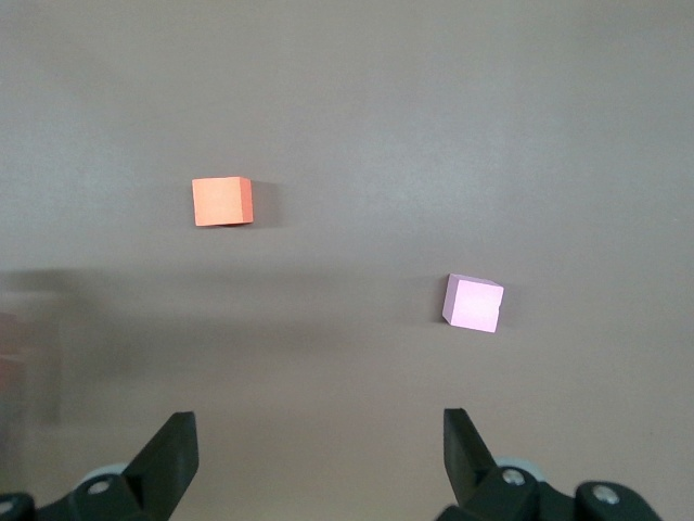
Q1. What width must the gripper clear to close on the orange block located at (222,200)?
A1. 0.071 m

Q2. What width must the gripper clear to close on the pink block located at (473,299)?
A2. 0.068 m

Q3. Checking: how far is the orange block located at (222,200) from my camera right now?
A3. 0.536 m

